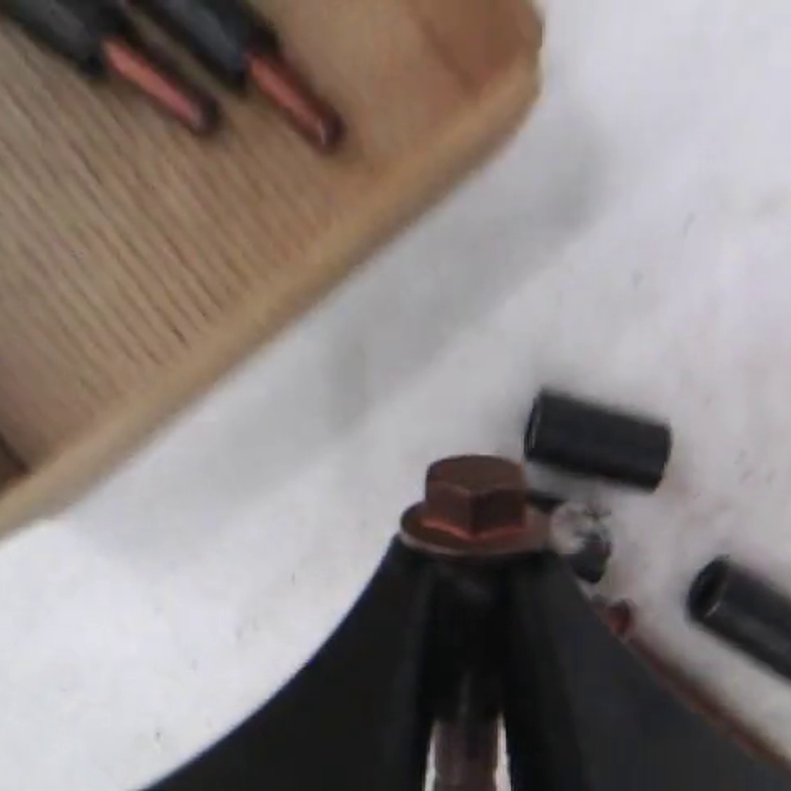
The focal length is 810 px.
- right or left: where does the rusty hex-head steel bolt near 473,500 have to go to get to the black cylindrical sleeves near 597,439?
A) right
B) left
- A
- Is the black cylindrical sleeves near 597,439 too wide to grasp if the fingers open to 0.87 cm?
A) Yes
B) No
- A
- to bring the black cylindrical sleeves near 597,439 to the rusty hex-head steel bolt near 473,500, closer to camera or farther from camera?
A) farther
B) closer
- B
